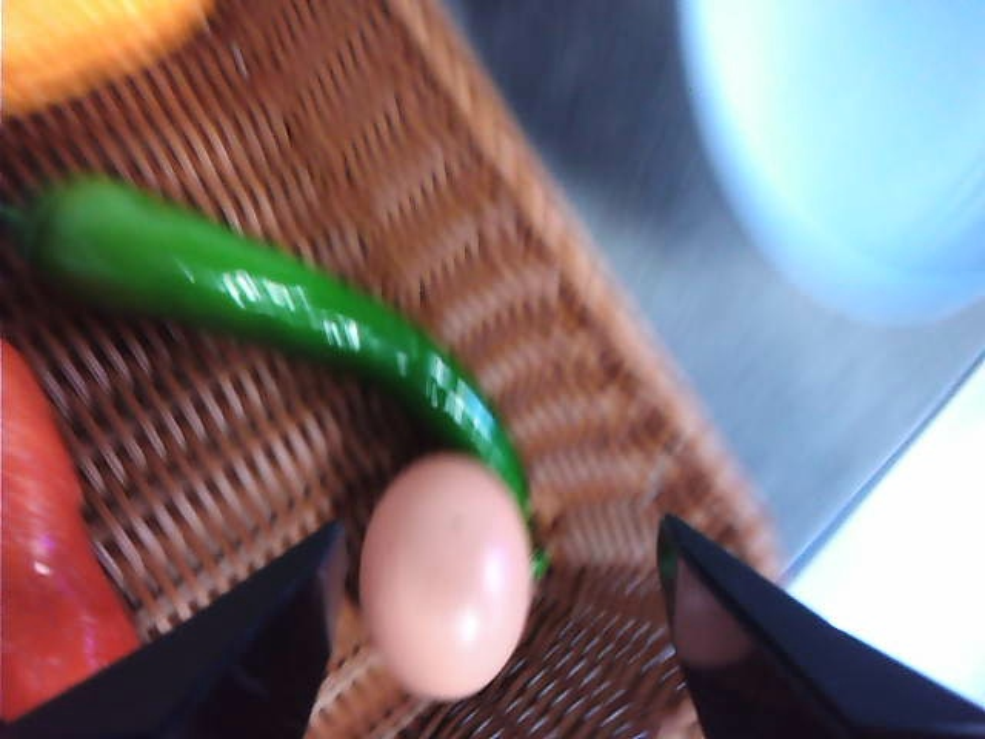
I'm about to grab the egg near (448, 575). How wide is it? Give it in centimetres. Approx. 4.4 centimetres
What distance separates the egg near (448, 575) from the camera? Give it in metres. Approx. 0.166 metres
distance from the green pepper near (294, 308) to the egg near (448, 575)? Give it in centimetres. Approx. 7.5 centimetres
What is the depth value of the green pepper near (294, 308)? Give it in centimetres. Approx. 17.4 centimetres
